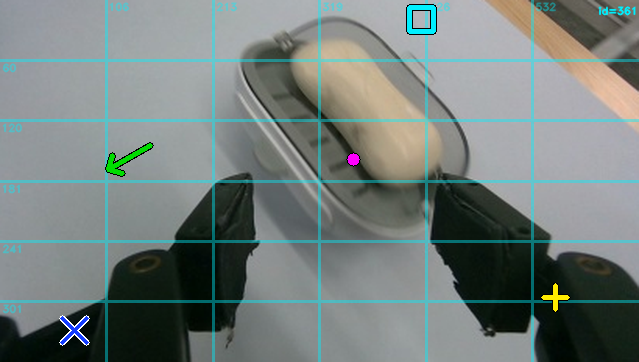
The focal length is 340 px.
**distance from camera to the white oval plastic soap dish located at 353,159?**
About 159 millimetres

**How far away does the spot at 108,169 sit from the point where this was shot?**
About 200 millimetres

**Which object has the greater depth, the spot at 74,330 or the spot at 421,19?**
The spot at 421,19

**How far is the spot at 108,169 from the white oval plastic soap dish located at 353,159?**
About 148 millimetres

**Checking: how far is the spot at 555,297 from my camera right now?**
About 65 millimetres

